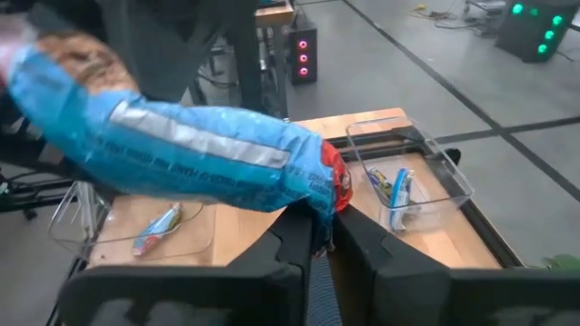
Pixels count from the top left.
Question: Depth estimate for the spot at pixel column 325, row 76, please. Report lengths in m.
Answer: 2.795

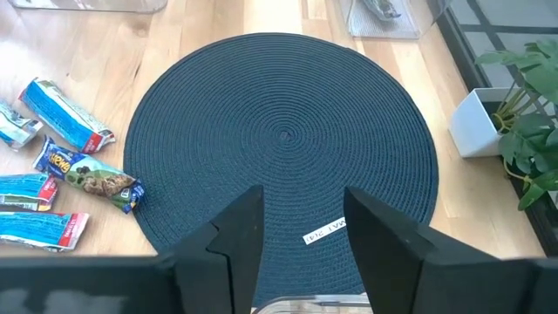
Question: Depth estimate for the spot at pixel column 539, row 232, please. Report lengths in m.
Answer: 0.327

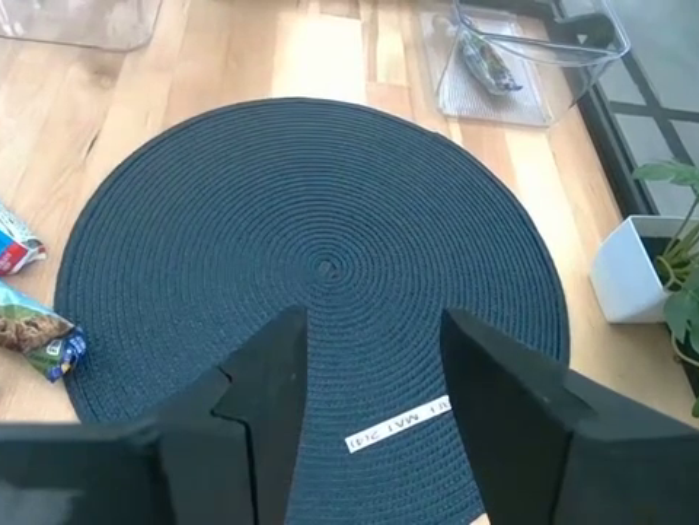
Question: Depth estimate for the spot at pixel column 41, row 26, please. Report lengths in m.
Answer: 0.436

